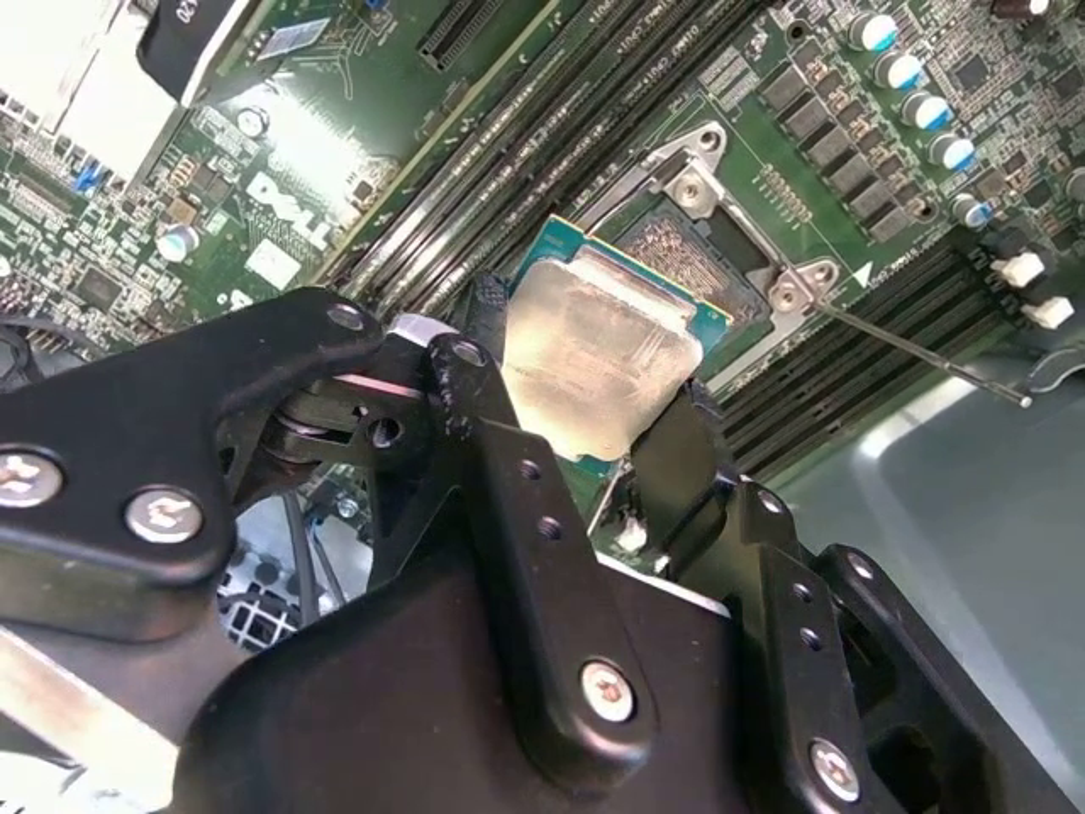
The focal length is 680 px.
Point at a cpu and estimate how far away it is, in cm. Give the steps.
Pixel: (600, 365)
Opposite edges: (509, 303), (671, 400)
Apparent size = √((671 − 509)² + (400 − 303)²) = 189 px
Real size ≈ 4.2 cm
Distance = focal length × real size ÷ apparent size = 680 × 4.2 ÷ 189 = 15.1 cm
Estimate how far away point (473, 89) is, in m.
0.174
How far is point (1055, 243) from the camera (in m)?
0.199
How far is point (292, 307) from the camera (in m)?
0.099
